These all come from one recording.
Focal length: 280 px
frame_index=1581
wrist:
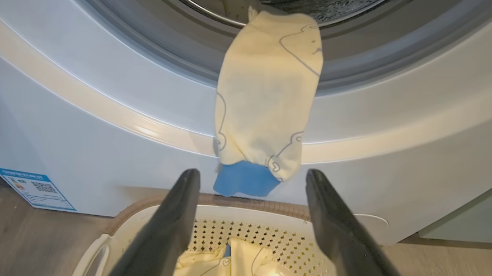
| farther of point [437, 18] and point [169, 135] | Point [169, 135] |
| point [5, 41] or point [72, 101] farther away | Point [72, 101] |
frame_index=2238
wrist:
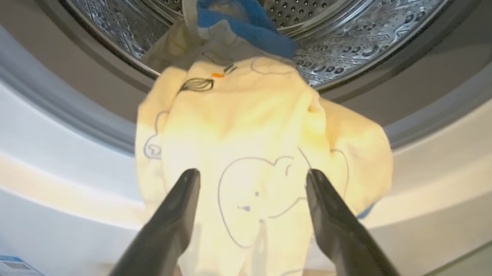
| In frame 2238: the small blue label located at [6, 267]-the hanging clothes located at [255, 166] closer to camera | The hanging clothes |
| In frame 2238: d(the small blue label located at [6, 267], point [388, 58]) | 48.9cm |
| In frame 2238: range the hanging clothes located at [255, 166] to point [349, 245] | 11.3cm |
